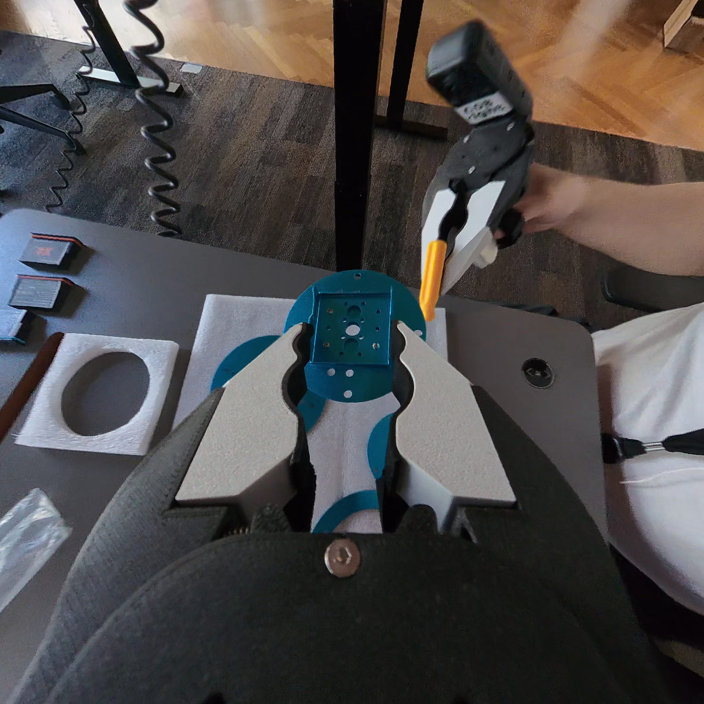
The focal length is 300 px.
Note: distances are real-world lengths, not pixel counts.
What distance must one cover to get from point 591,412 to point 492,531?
13.30 inches

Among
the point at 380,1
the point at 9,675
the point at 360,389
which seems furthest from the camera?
the point at 380,1

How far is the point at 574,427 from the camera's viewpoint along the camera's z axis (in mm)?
304

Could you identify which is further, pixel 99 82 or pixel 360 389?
pixel 99 82

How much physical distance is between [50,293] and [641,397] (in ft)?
2.099

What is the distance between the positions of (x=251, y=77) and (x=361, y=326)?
2203mm

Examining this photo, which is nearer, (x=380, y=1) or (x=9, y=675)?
(x=9, y=675)

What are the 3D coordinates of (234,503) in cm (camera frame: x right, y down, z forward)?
(-2.5, 3.2, 6.3)

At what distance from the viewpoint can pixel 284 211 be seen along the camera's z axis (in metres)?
1.315

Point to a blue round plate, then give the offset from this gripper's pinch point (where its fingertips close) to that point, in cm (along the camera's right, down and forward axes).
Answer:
(343, 384), offset (-0.4, 3.2, 0.3)

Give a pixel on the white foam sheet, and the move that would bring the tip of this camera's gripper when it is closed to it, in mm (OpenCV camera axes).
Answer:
[236,323], offset (-130, -17, 181)

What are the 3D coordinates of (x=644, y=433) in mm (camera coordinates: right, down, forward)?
(280, 78, 282)

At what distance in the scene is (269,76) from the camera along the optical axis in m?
1.662

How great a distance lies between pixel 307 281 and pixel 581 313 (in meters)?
1.261

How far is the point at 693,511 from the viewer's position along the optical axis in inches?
9.33

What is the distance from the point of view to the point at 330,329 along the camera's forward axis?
0.164 meters

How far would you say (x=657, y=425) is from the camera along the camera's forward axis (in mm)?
275

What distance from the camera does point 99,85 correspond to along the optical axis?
1.584 meters

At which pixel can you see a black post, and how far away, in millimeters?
(356, 133), 575 millimeters

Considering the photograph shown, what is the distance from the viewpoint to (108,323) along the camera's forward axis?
0.334 meters

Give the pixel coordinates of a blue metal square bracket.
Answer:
[352, 331]

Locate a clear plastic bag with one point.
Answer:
(22, 533)
